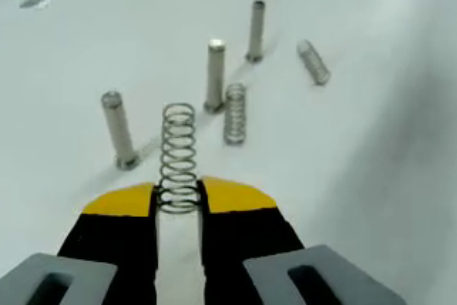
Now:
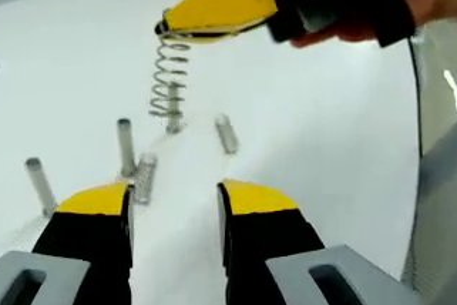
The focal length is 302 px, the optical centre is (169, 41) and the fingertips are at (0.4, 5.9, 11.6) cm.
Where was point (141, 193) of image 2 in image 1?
[232, 132]
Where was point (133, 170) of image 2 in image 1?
[219, 105]
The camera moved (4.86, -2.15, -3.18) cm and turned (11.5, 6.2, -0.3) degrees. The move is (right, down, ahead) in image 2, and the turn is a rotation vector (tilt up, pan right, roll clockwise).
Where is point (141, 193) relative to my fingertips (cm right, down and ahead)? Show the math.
Match in image 1: (232, 132)
Lens distortion: too large to triangulate
Depth ≈ 22.6 cm
Right of the camera ≈ -2.3 cm
Down from the camera ≈ 12.5 cm
Offset = (right, down, depth) − fingertips = (-2.3, 12.5, 22.6) − (0.4, 5.9, 11.6) = (-2.7, 6.6, 11.0) cm
Between the fingers? no
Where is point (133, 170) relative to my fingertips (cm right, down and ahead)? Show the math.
Match in image 1: (219, 105)
Lens distortion: too large to triangulate
Depth ≈ 25.1 cm
Right of the camera ≈ -3.2 cm
Down from the camera ≈ 11.5 cm
Offset = (right, down, depth) − fingertips = (-3.2, 11.5, 25.1) − (0.4, 5.9, 11.6) = (-3.6, 5.6, 13.5) cm
Between the fingers? no
